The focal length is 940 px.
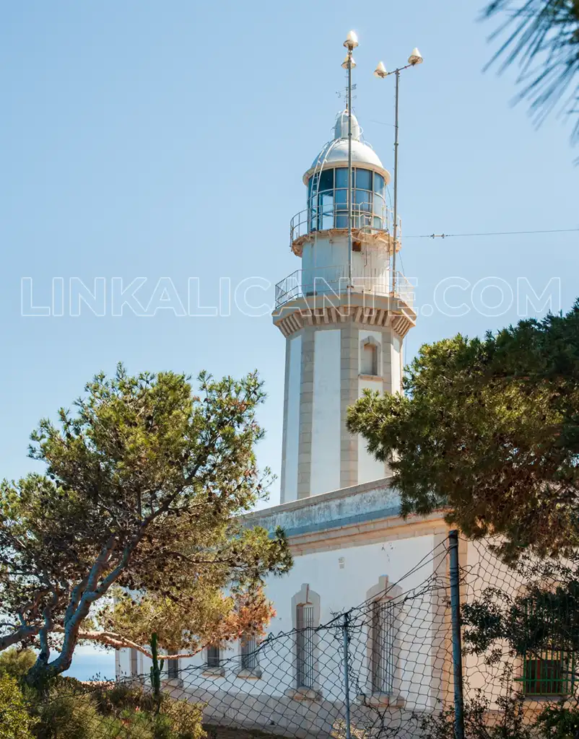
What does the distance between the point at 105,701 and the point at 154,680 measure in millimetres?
601

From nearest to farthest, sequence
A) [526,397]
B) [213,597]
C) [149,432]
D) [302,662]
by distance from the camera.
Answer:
[526,397] → [149,432] → [213,597] → [302,662]

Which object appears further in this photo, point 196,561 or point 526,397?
point 196,561

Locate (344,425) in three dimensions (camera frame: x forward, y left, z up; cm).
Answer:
(2141, -124, -127)

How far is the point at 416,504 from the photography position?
805 centimetres

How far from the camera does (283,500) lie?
22375 mm

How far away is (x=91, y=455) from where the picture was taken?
10.8 metres

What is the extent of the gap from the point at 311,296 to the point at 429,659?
11.7 metres

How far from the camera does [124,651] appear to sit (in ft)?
76.5

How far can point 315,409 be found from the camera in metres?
21.9

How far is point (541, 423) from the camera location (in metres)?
7.19

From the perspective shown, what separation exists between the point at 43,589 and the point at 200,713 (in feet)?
10.2

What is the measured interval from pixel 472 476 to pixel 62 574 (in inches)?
245

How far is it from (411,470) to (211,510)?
13.0 ft

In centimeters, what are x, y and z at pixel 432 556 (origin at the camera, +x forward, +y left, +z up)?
(1288, -195, -256)

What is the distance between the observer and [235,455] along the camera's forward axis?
10.8 metres

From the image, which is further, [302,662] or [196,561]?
[302,662]

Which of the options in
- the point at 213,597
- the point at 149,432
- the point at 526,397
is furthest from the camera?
the point at 213,597

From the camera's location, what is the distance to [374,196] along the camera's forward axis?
2294 centimetres

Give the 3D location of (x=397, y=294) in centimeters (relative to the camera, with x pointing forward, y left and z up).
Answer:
(2286, -262, 183)

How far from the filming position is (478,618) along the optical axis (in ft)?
21.7

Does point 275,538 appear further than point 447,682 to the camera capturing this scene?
Yes

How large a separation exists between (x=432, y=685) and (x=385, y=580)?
213 centimetres
